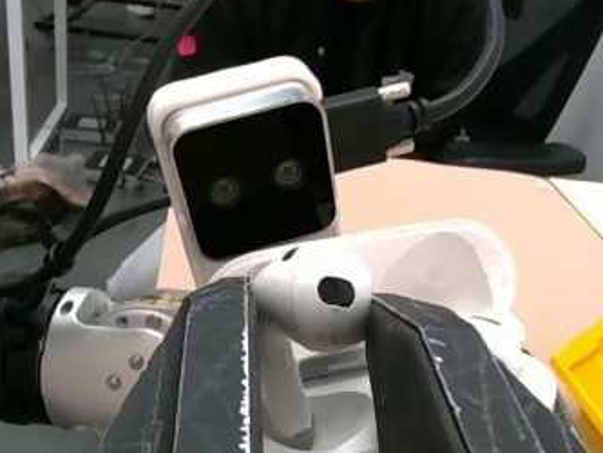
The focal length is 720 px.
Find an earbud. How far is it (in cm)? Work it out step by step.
Pixel: (315, 296)
Opposite edges: (313, 249), (313, 350)
Span in the image = 350 − 249 = 101 px
True span ≈ 1.4 cm
Distance from the camera = focal length × true span / span in the image = 720 × 1.4 / 101 = 10.0 cm
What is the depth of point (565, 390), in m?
0.429
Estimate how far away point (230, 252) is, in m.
0.194
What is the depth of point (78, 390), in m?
0.276
